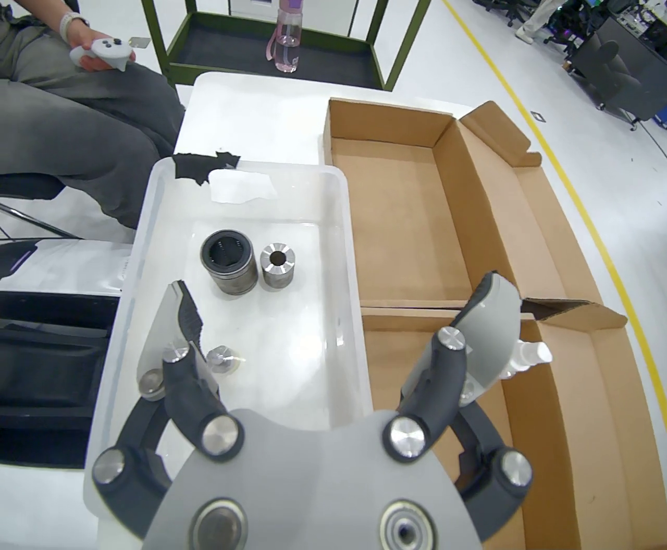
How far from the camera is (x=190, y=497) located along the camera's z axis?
4.7 cm

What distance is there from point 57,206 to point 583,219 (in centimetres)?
265.3

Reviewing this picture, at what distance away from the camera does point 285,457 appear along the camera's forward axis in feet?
0.177

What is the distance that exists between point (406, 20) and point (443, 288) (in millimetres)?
2848

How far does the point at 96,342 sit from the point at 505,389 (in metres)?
0.773

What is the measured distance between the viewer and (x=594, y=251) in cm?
132.7

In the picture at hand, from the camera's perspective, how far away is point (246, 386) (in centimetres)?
26.7

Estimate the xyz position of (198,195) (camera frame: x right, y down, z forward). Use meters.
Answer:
(-0.153, -0.082, 0.295)

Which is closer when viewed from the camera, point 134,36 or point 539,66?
point 134,36

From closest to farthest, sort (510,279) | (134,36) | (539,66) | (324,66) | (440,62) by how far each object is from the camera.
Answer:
(510,279)
(324,66)
(134,36)
(440,62)
(539,66)

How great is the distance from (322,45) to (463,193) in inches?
34.63

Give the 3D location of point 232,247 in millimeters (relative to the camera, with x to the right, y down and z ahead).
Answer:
(-103, -18, 272)

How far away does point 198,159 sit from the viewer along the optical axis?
25.2 cm

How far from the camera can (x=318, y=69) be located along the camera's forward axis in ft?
2.703

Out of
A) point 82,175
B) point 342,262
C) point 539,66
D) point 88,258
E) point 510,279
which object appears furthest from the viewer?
point 539,66

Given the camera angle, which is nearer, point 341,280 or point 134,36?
point 341,280

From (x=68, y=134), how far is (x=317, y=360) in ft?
1.955

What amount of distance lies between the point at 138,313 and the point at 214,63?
88.4 cm

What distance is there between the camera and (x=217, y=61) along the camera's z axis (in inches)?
29.83

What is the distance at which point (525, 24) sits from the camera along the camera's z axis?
245.7cm

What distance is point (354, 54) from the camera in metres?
0.897

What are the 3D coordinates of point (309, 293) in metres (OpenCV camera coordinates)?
(-0.023, 0.038, 0.320)

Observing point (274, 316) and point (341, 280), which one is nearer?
point (341, 280)
